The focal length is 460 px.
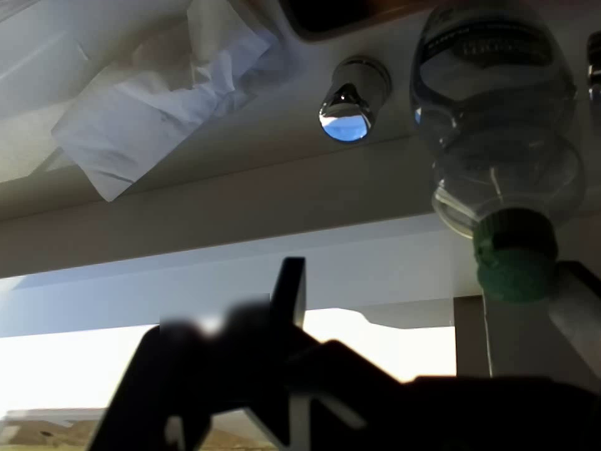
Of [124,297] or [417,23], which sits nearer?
[417,23]

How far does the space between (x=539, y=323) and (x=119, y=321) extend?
407mm

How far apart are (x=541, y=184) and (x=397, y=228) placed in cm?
15.2

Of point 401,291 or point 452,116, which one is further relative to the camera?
point 401,291

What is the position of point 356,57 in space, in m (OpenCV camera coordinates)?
(0.043, -0.128, 0.348)

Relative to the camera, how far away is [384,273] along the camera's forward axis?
0.359 meters

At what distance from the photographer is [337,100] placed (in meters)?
0.322

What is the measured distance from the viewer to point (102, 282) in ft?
1.467

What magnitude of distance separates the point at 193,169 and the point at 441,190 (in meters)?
0.315

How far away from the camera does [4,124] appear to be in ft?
1.560

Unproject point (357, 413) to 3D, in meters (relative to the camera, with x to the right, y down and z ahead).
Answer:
(0.010, 0.032, 0.078)

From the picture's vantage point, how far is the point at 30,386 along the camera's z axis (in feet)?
2.356

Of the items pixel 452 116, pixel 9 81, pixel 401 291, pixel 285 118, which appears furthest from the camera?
pixel 9 81

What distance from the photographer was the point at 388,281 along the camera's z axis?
0.365m

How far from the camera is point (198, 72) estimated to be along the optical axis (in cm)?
33.7

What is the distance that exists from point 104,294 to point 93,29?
23.7cm

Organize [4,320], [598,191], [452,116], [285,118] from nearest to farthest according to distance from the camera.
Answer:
[452,116], [598,191], [285,118], [4,320]

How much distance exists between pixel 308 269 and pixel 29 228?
0.344 metres

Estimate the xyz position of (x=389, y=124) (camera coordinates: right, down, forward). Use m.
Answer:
(0.075, -0.085, 0.382)

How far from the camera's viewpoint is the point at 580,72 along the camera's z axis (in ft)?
1.051

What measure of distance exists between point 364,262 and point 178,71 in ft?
0.648

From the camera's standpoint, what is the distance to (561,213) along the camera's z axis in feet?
0.579

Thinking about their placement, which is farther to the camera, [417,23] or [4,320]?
[4,320]
